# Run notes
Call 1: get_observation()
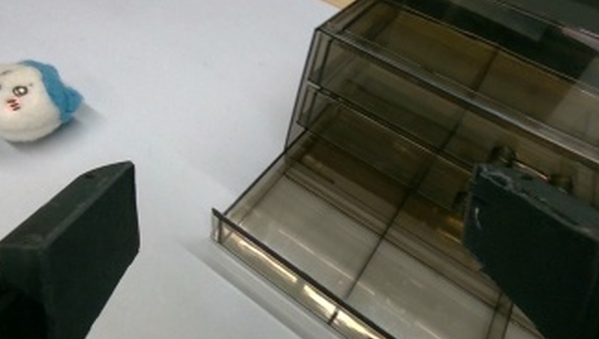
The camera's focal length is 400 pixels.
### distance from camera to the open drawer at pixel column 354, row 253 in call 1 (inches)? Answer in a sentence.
The distance from the camera to the open drawer at pixel column 354, row 253 in call 1 comes out to 9.4 inches.

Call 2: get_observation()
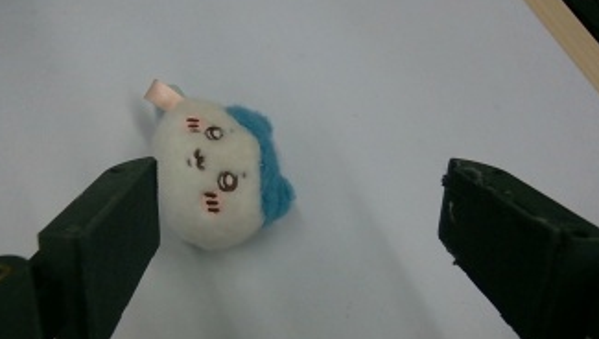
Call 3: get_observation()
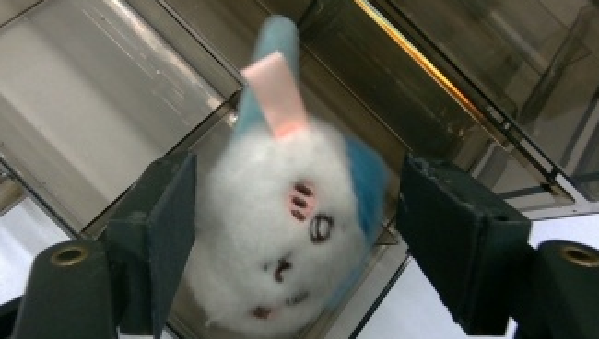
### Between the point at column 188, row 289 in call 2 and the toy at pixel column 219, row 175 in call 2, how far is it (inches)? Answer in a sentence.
The vector from the toy at pixel column 219, row 175 in call 2 to the point at column 188, row 289 in call 2 has a length of 2.0 inches.

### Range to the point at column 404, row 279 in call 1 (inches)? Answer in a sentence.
The point at column 404, row 279 in call 1 is at a depth of 9.2 inches.

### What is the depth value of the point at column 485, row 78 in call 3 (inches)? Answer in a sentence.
The depth at the point at column 485, row 78 in call 3 is 3.5 inches.

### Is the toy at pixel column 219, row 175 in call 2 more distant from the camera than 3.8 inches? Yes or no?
Yes.

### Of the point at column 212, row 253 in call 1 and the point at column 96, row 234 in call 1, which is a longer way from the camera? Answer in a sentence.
Seen from the camera, of the point at column 212, row 253 in call 1 and the point at column 96, row 234 in call 1 the further one is the point at column 212, row 253 in call 1.

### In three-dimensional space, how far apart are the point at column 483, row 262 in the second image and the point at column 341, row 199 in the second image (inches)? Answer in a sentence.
Taking depth into account, the point at column 483, row 262 in the second image and the point at column 341, row 199 in the second image are 4.8 inches apart.

